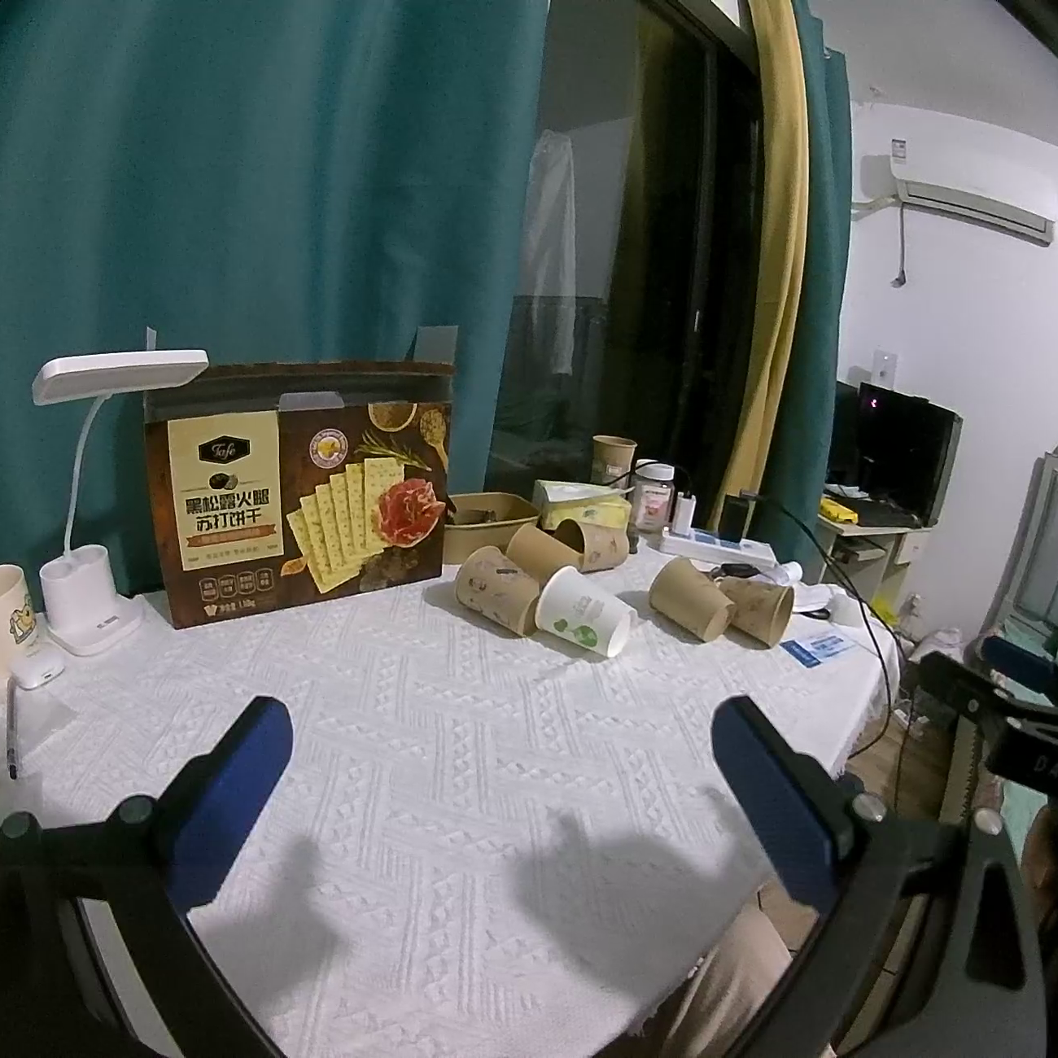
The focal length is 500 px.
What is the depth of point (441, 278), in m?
0.561
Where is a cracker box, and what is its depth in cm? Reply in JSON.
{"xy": [295, 483], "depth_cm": 46.7}
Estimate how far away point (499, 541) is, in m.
0.657
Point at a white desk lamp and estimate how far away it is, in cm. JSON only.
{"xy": [87, 611], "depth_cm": 38.6}
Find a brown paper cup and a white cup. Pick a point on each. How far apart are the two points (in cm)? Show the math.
Brown paper cup: at (684, 592), depth ≈ 52.6 cm
White cup: at (575, 611), depth ≈ 47.4 cm
Gap across the image ≈ 13.1 cm
Depth gap = 52.6 − 47.4 = 5.2 cm
Distance = √(gap across the image² + depth gap²) = √(13.1² + 5.2²) = 14.1 cm
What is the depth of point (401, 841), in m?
0.275
